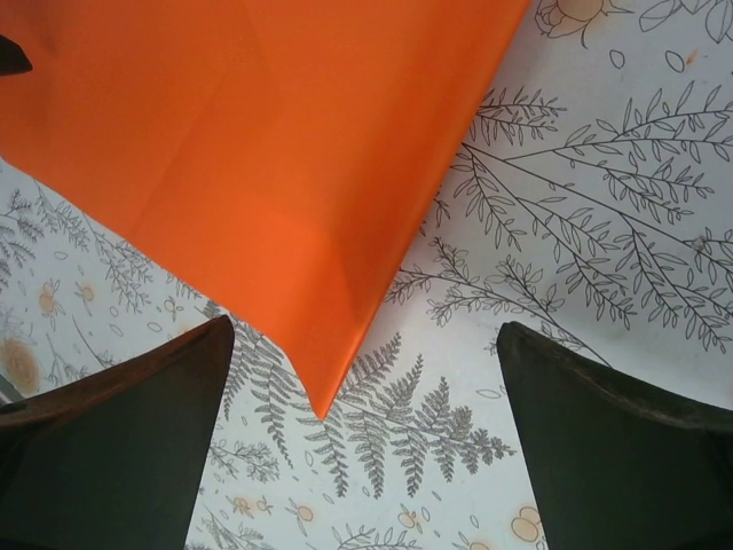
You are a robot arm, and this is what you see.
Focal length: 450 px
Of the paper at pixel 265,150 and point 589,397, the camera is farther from the paper at pixel 265,150.
